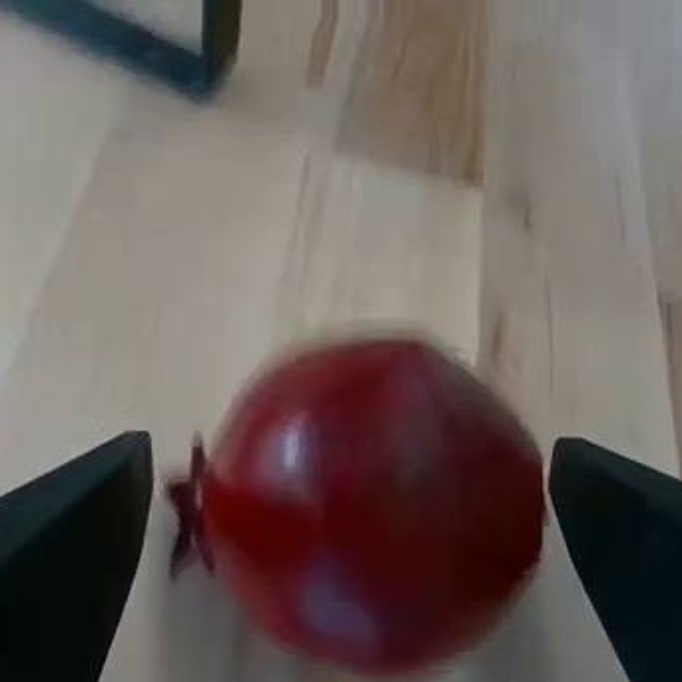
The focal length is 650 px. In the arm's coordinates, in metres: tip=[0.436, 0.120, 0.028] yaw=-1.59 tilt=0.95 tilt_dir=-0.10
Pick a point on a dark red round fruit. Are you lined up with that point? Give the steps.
Dark red round fruit: at (377, 497)
Spot straight below the gripper: (359, 477)
Error right in the image: about -0.005 m (as if seen from straight overhead; perspective puts the point's pixel right of the landing spot)
Error up in the image: about -0.016 m
Image right, in the arm's axes = (cos(yaw), sin(yaw)) = (cos(-1.59), sin(-1.59)) = (-0.019, -1.000)
Image up, in the arm's axes = (-sin(yaw), cos(yaw)) = (1.000, -0.019)
Move = error right * image right + error up * image up = -0.005 * (-0.019, -1.000) + (-0.016) * (1.000, -0.019) = (-0.016, 0.005) m
Target = tip + move = (0.436, 0.120) + (-0.016, 0.005) = (0.420, 0.125) m
Length of the move = sqrt((-0.016)^2 + 0.005^2) = 0.017 m
Lined up (within 0.02 m)? 0.017 < 0.02, so yes
